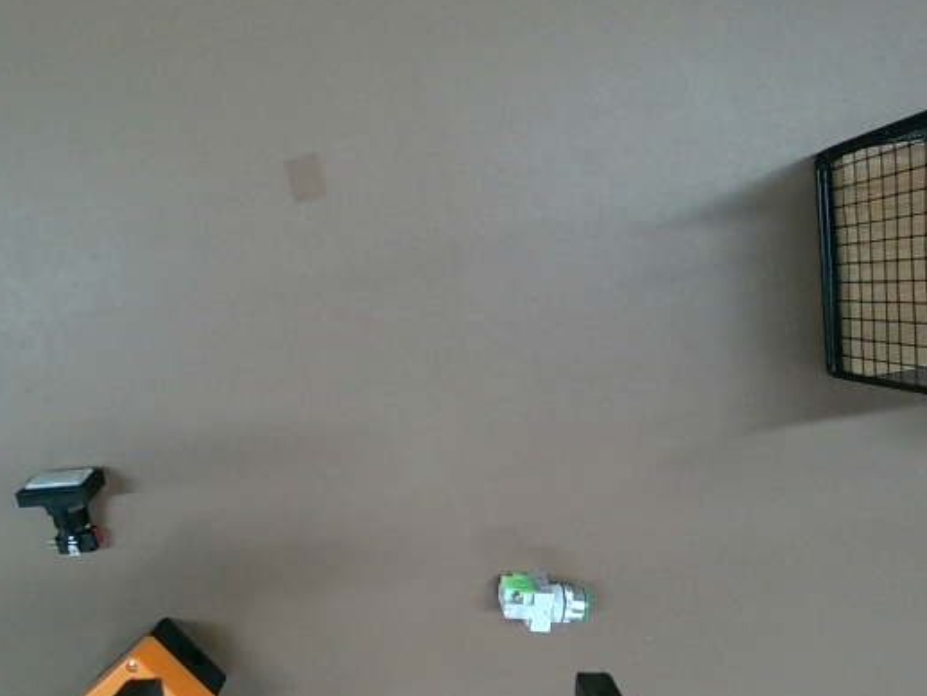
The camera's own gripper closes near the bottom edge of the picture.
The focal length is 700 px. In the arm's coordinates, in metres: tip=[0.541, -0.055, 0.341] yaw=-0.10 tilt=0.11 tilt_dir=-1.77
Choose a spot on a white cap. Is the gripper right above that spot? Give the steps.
White cap: at (63, 499)
Going straight down, the gripper lands at: (409, 420)
Error right in the image ≈ -0.241 m
Error up in the image ≈ -0.044 m
Image right, in the arm's axes = (cos(yaw), sin(yaw)) = (cos(-0.10), sin(-0.10)) = (0.995, -0.100)
Image up, in the arm's axes = (-sin(yaw), cos(yaw)) = (0.100, 0.995)
Move = error right × image right + error up × image up = -0.241 × (0.995, -0.100) + (-0.044) × (0.100, 0.995) = (-0.244, -0.020) m
Goal = tip + move = (0.541, -0.055) + (-0.244, -0.020) = (0.297, -0.075) m
Distance to move = √((-0.244)² + (-0.020)²) = 0.245 m
Lined up (within 0.02 m)? 0.245 ≥ 0.02, so no
